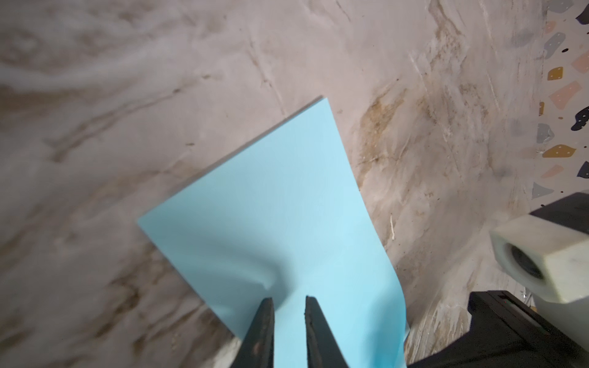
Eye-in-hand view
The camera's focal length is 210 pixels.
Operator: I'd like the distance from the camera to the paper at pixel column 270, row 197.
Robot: About 9.7 centimeters from the camera.
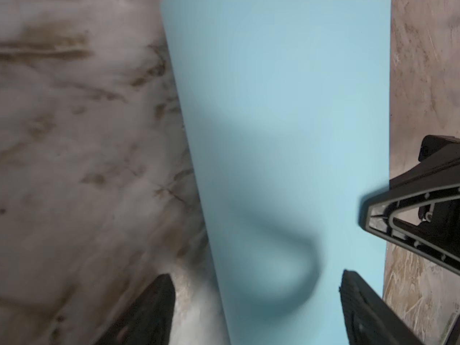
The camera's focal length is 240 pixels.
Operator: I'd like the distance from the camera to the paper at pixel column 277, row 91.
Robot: About 9.2 centimeters from the camera.
